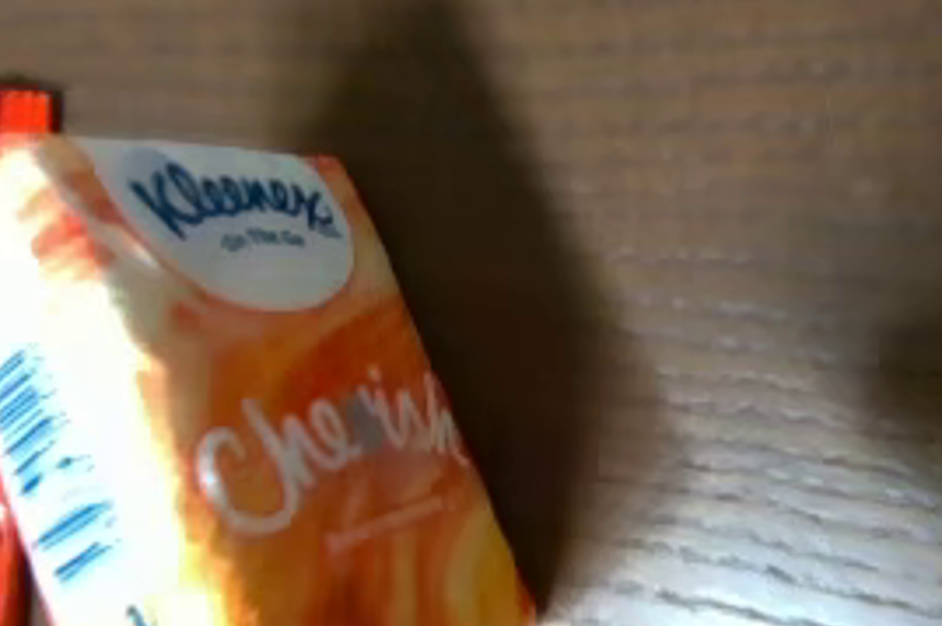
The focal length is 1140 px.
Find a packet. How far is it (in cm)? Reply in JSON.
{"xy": [267, 554], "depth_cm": 11.4}
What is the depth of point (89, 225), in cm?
11.6
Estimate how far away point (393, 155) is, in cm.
15.8
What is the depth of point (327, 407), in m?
0.13
